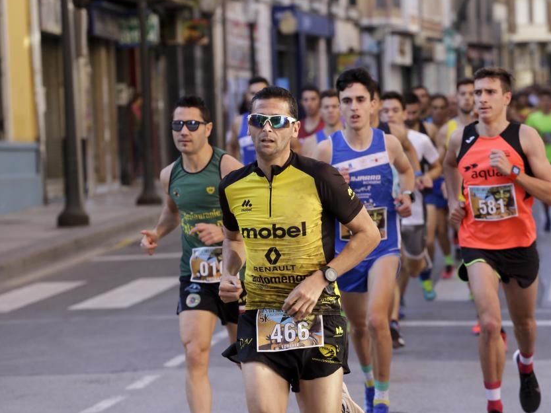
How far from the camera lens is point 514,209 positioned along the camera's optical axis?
7804mm

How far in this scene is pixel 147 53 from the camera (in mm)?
26065

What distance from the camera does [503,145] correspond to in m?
7.84

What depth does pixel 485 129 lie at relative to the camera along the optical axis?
795cm

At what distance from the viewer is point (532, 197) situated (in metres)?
7.93

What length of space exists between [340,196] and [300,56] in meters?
41.2

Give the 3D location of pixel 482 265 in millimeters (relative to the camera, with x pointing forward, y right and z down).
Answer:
(7738, 1151, 331)

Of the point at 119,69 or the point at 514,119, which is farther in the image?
the point at 119,69

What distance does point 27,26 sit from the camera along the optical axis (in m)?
26.0

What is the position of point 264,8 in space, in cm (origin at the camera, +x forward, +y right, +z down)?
(4246, -34, -604)

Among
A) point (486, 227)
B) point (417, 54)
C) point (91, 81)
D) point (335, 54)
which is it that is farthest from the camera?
point (417, 54)

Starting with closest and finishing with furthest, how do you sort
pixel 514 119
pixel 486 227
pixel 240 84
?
pixel 486 227
pixel 514 119
pixel 240 84

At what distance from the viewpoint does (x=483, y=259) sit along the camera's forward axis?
306 inches

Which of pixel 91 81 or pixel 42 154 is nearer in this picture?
pixel 42 154

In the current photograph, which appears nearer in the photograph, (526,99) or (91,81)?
(526,99)

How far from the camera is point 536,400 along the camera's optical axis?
7813 millimetres

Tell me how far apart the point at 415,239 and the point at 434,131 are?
2.83 metres

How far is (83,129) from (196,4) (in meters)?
7.49

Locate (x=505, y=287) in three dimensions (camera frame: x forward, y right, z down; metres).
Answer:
(7.92, 1.31, 0.46)

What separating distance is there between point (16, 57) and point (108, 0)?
630 cm

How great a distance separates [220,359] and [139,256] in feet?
25.8

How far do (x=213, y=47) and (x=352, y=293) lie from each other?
3043cm

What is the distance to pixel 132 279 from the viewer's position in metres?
15.6
